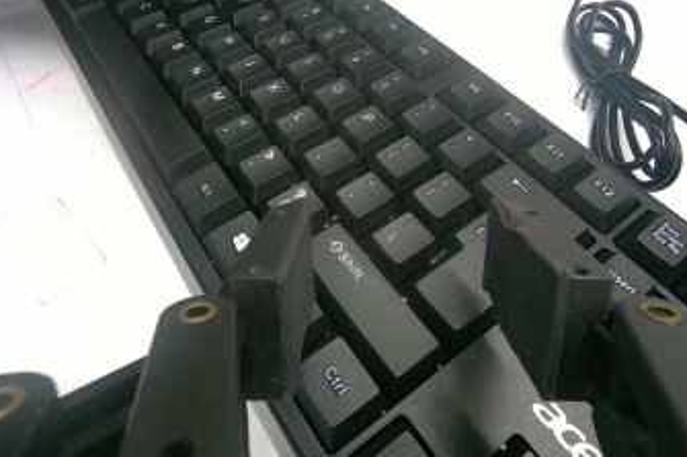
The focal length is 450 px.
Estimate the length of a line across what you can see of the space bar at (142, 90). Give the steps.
Physical span: about 1.7 cm
Edge pixels: (120, 104), (159, 81)
Span in pixels = sqrt((159 - 120)^2 + (104 - 81)^2) = 45 px
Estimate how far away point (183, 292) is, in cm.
14.1
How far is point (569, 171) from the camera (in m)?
0.141
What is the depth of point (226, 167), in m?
0.151
